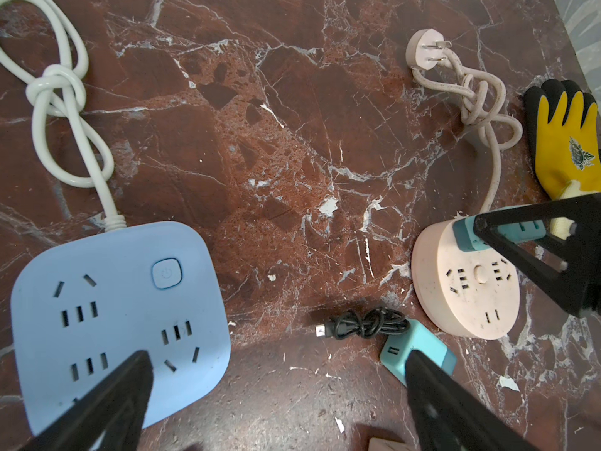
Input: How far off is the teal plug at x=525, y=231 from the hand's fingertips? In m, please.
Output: From the fingertips, the distance to the teal plug at x=525, y=231 comes to 0.225 m.
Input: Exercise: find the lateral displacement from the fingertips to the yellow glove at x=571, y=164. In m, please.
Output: The side offset from the fingertips to the yellow glove at x=571, y=164 works out to 0.367 m right.
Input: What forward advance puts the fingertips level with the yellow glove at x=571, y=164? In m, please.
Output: The gripper's remaining advance to be level with the yellow glove at x=571, y=164 is 0.253 m.
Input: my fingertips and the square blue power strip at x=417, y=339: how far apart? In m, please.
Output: Distance from the fingertips to the square blue power strip at x=417, y=339: 0.155 m.
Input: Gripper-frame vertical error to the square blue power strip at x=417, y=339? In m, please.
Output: The up/down move of the end effector in its own frame that lines it up with the square blue power strip at x=417, y=339 is 0.080 m down.
